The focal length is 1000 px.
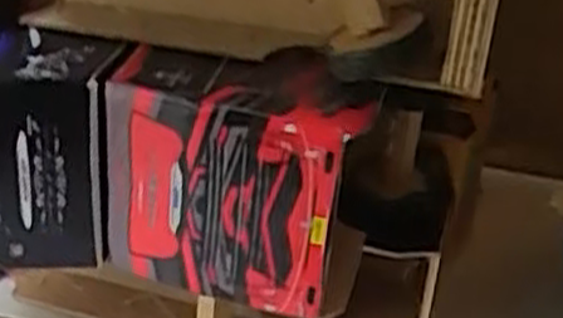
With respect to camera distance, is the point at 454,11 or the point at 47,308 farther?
the point at 47,308

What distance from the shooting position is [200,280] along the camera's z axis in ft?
1.994

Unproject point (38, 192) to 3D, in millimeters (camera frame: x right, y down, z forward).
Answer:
(-145, 20, 590)

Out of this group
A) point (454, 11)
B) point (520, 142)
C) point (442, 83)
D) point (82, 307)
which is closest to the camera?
point (454, 11)

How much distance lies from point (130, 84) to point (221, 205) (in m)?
0.087

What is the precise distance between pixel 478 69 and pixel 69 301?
39.2 centimetres

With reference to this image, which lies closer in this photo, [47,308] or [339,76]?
[339,76]

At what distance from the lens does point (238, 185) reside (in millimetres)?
563

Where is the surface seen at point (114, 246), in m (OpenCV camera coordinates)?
(-0.103, 0.054, 0.613)

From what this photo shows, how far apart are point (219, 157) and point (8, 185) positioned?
13.2 cm

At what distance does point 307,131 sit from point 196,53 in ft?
0.365

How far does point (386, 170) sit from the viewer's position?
69.7cm

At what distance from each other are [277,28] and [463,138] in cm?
25.8

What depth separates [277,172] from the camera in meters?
0.551

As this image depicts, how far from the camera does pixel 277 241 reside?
575 millimetres

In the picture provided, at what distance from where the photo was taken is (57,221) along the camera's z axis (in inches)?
23.66

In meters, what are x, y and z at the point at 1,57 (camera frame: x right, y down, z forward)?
(-0.164, -0.060, 0.581)

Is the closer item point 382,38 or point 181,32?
point 382,38

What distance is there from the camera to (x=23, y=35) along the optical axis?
60.9 centimetres

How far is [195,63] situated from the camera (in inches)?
24.06

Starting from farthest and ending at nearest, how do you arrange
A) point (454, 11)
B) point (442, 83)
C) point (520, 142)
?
point (520, 142) > point (442, 83) > point (454, 11)

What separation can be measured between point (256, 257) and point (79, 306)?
0.253 meters

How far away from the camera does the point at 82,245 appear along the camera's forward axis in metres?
0.609
